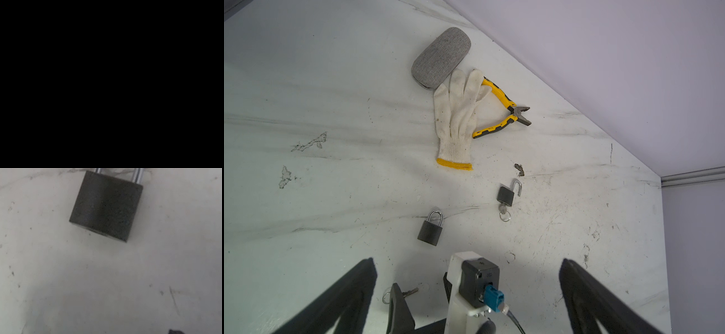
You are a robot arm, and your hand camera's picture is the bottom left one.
**Let me know the depth of the shut padlock near (108, 202).**
10.7 cm

**Work out how far the point at (120, 192) is from the camera's viewpoint.**
10.7 cm

**Depth estimate for the point at (65, 174), please.**
12.3 cm

**How far away from the viewer does the point at (84, 251) sit?**
11.9 cm

**Estimate the real-world distance between the point at (179, 251) and the point at (120, 192).**
4.1 cm

